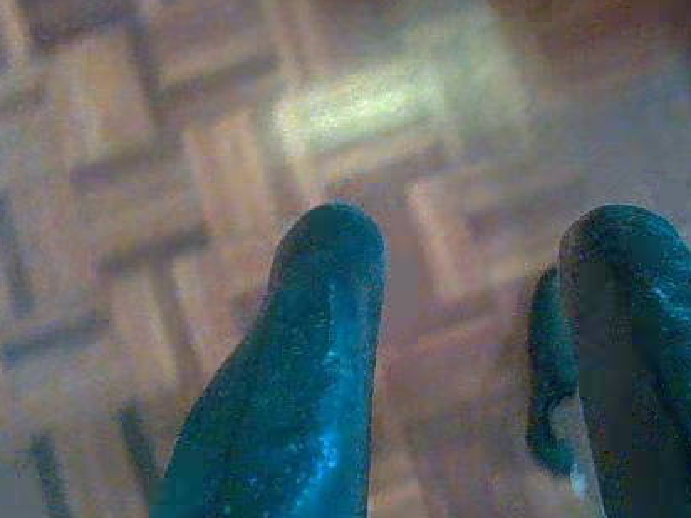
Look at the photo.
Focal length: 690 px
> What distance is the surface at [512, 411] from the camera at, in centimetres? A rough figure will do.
65
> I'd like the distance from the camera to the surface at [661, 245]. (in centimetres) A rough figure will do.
8
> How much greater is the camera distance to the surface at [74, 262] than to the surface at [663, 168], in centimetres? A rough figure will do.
11
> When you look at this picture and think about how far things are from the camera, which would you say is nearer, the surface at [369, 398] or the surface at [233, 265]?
surface at [369, 398]
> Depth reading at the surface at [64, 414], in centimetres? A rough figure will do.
73
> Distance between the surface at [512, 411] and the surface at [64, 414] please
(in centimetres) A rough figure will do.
45
